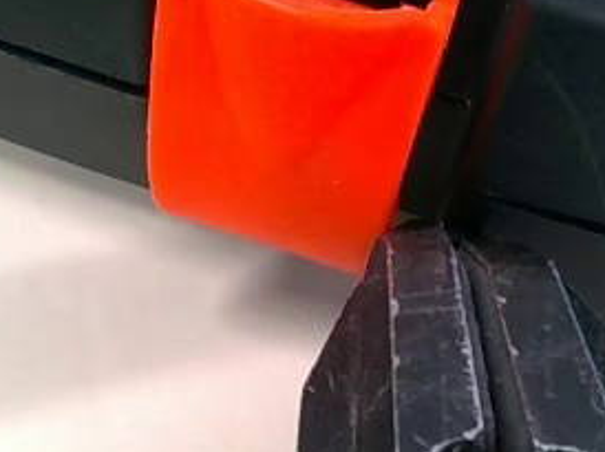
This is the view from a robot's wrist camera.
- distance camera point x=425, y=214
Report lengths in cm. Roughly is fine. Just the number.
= 10
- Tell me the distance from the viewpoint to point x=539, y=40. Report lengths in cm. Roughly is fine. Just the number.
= 8
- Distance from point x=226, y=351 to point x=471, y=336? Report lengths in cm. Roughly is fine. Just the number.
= 6
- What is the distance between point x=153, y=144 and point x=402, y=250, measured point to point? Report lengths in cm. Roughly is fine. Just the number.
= 3
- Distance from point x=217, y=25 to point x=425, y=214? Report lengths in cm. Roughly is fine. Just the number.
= 3
